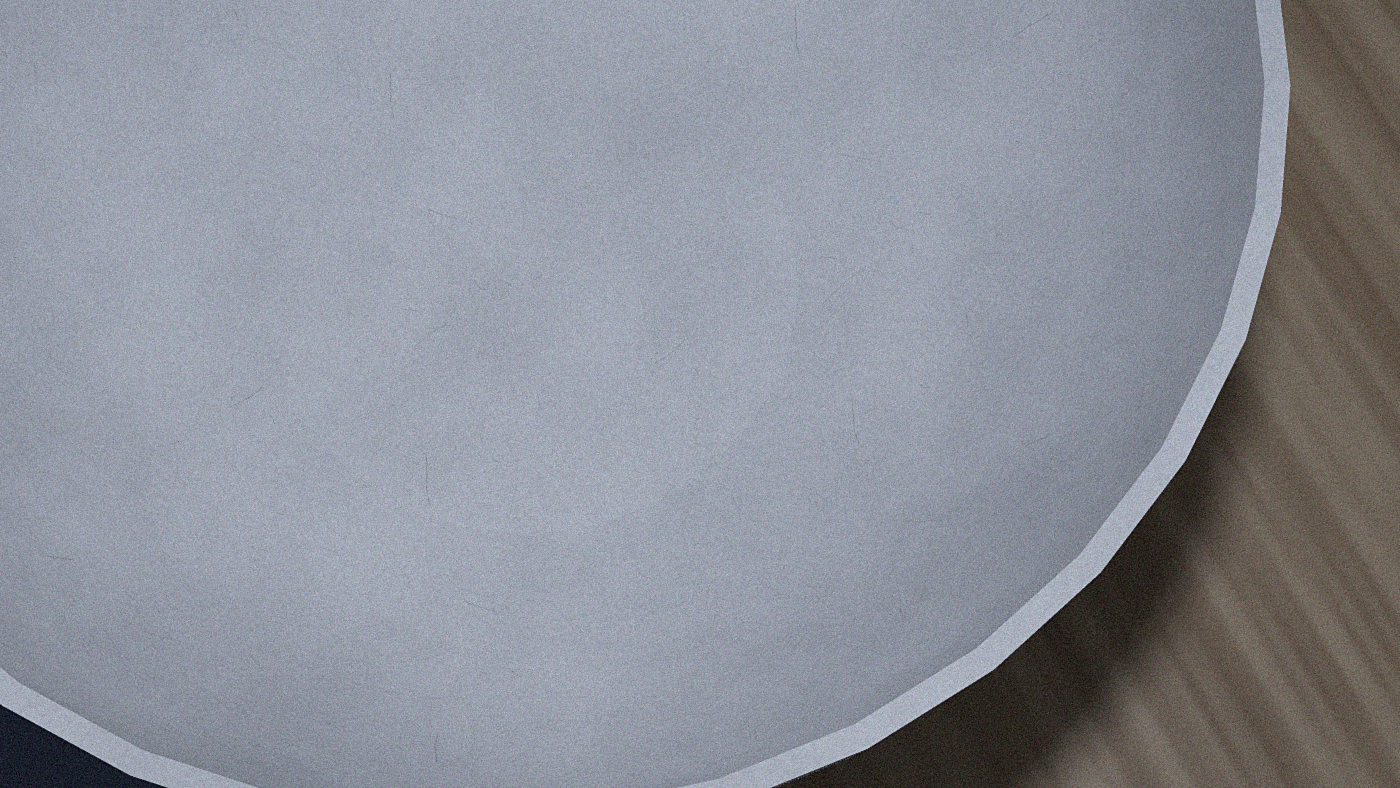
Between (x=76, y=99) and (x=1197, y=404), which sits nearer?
(x=1197, y=404)

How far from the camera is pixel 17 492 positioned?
350 millimetres

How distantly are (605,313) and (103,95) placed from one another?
7.7 cm

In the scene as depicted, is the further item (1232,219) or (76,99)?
(76,99)

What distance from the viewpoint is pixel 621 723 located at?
13.58 inches

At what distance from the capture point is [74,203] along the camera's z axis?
0.380 metres

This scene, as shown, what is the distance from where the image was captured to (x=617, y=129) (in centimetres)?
39.8

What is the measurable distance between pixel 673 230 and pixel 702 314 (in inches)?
0.54

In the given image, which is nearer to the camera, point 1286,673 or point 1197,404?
point 1197,404

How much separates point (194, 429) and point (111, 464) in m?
0.016

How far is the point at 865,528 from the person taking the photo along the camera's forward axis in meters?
0.364

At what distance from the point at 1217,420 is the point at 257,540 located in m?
0.136

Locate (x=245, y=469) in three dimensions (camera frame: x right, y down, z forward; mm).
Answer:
(-63, 10, 378)

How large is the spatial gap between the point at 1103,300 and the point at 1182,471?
0.137 feet

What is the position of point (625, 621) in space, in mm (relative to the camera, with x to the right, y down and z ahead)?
(-10, 31, 367)

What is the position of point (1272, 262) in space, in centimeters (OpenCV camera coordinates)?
(8.3, -1.9, 39.5)

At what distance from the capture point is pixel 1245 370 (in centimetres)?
38.9

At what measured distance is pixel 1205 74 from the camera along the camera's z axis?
0.340 m

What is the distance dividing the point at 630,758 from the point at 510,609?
44 millimetres

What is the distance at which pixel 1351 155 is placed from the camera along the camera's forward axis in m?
0.400

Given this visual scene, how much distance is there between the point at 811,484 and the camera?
0.375 metres
